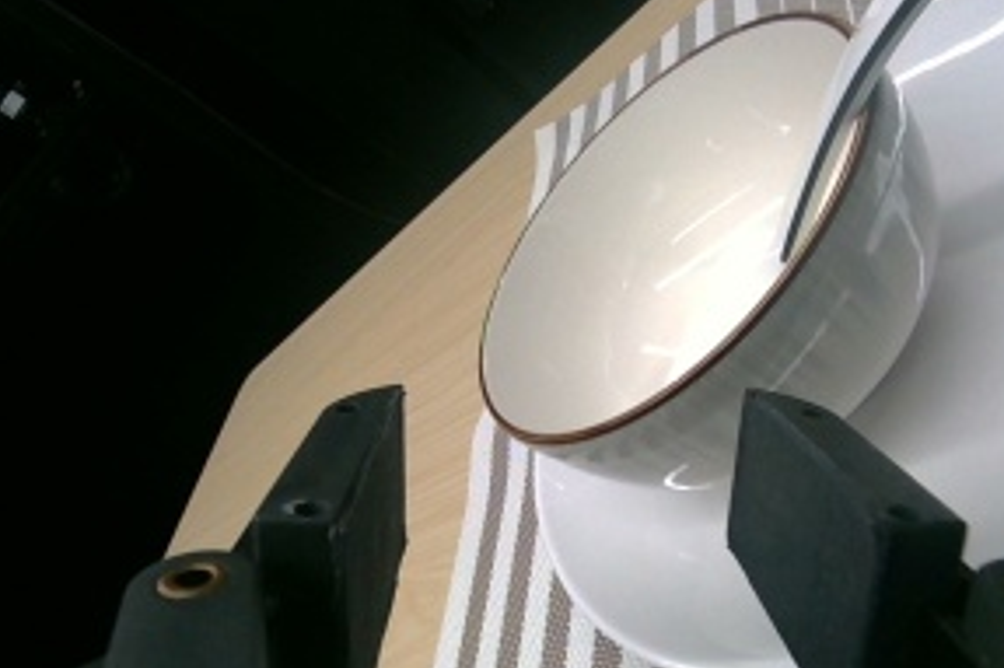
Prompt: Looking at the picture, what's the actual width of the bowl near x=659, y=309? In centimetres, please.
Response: 9.6 cm

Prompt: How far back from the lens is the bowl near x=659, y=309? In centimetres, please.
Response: 21.6 cm

